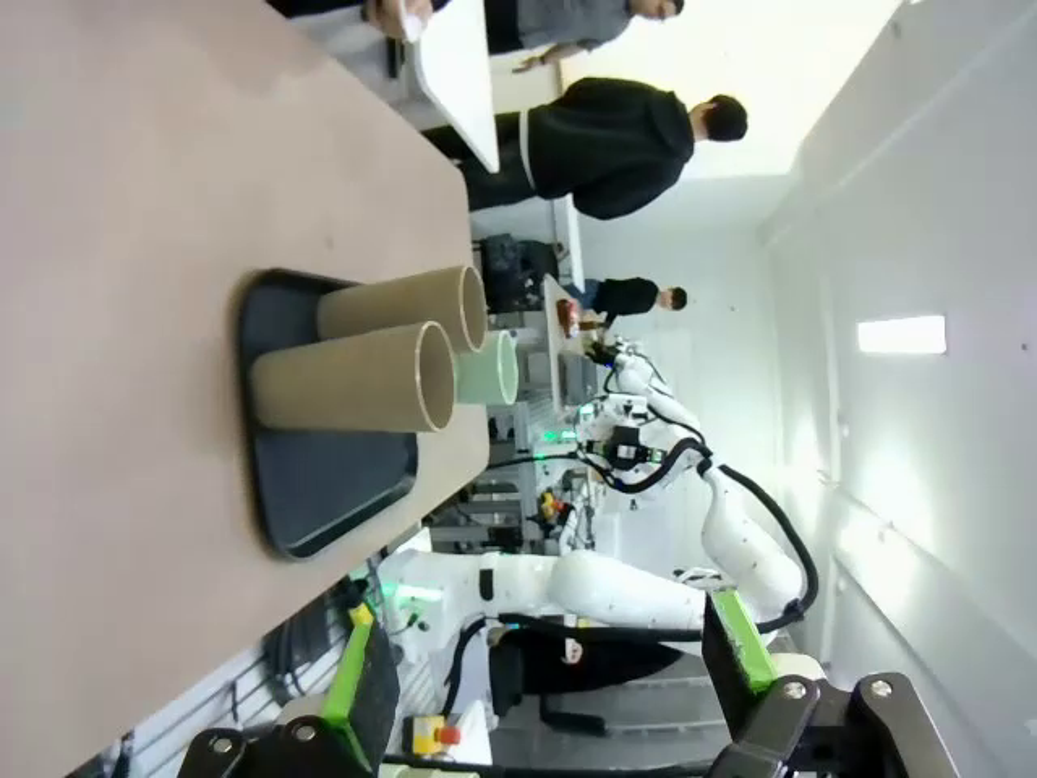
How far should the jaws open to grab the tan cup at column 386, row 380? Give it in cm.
Approx. 7.1 centimeters.
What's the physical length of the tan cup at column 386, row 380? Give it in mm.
Approx. 167 millimeters.
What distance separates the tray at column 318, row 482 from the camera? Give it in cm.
Approx. 55.4 centimeters.
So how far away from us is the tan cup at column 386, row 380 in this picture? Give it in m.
Approx. 0.420 meters.
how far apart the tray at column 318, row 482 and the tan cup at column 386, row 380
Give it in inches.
Approx. 7.6 inches.
